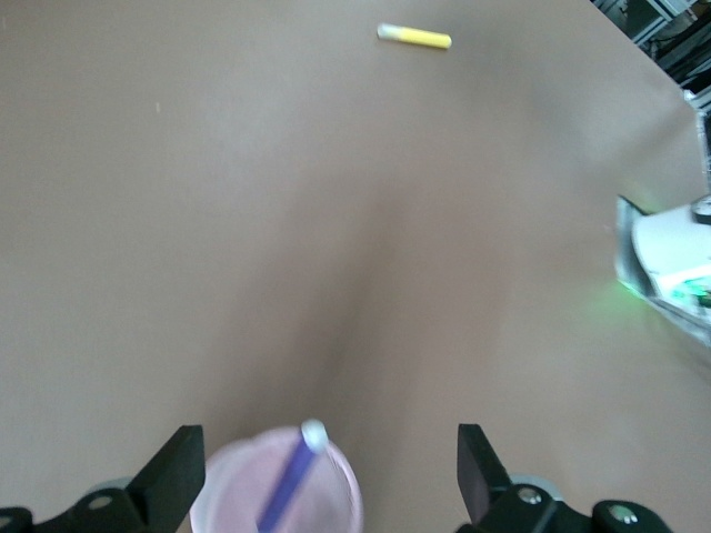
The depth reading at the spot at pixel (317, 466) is 27.8 cm.
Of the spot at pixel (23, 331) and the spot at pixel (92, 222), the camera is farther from the spot at pixel (92, 222).
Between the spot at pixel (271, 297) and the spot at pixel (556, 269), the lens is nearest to the spot at pixel (271, 297).
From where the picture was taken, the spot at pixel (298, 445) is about 26.7 cm away.
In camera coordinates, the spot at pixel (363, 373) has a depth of 41.0 cm.
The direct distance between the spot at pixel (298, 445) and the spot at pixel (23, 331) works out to 21.2 cm.
